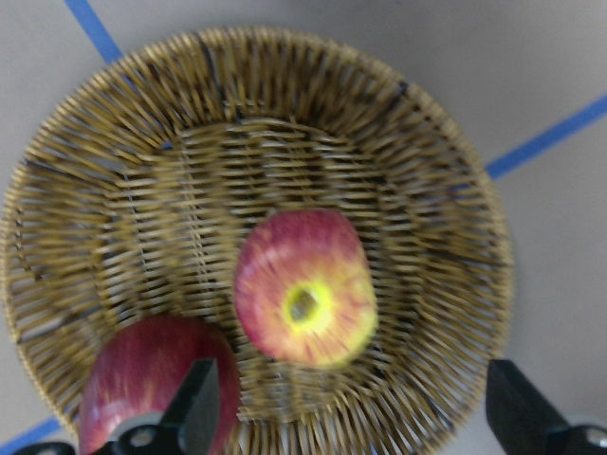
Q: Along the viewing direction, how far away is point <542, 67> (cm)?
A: 23.0cm.
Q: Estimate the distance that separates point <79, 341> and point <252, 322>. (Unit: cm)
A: 11.4cm.
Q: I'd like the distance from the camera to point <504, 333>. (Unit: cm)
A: 22.3cm.
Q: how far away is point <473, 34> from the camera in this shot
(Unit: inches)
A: 8.9in.
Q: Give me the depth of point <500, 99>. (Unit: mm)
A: 233mm.
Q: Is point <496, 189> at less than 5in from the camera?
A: No.
